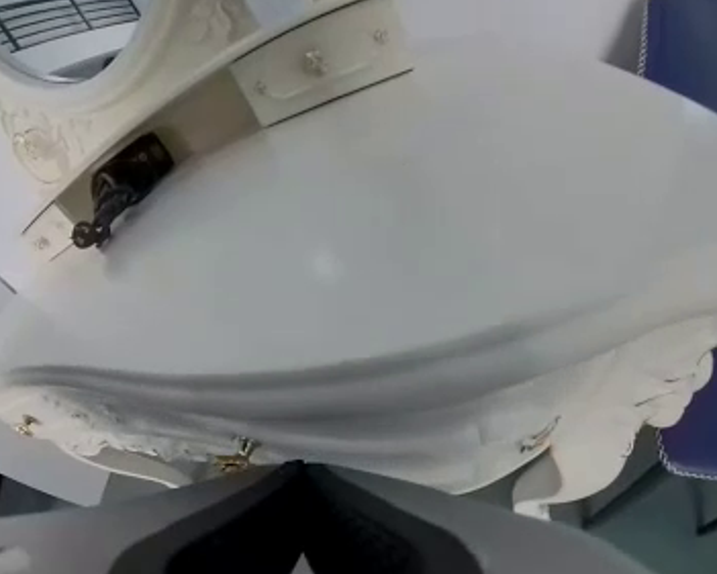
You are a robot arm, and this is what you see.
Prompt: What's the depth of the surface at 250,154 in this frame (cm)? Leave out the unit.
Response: 25.8

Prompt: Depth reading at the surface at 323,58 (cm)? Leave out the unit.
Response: 25.7

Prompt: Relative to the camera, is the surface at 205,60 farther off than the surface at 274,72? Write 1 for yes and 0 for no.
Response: 1

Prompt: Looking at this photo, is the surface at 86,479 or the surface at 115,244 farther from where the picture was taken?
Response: surface at 86,479

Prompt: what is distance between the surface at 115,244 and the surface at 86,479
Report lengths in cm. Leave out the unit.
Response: 124.4

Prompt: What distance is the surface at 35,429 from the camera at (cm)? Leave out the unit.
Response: 26.8

